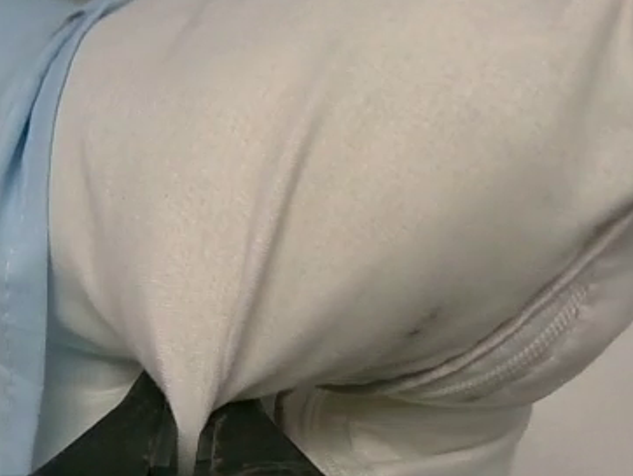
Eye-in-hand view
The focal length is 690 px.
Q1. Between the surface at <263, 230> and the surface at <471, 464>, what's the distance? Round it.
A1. 7 centimetres

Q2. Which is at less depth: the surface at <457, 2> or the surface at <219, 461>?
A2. The surface at <219, 461>

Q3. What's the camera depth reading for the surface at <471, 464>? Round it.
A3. 15 centimetres

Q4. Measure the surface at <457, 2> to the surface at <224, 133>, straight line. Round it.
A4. 5 centimetres

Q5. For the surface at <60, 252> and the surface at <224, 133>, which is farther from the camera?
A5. The surface at <60, 252>

